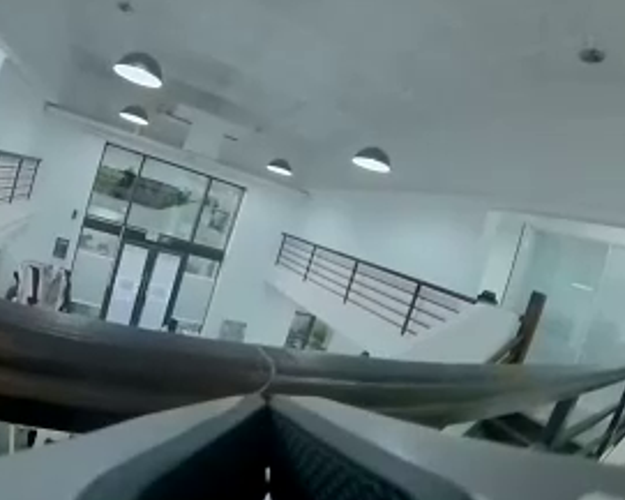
Question: depth check: point (47, 250) beyond point (550, 245)? Write 1 for yes and 0 for no.
Answer: 1

Question: Tell me how far it is between point (47, 250) and point (243, 215). Report lengths in cm. Tell me briefly.
Answer: Around 408 cm.

Question: Pick the farther one: point (215, 33) or point (243, 215). Tell me briefly.
Answer: It's point (243, 215).

Question: Can you see whether point (245, 79) or point (134, 169) is farther from the camera? Tell me briefly.
Answer: My answer is point (134, 169).

Question: Please estimate how far point (413, 153) lies from point (215, 33). Report lengths in cm. Tell me briefly.
Answer: Around 309 cm.

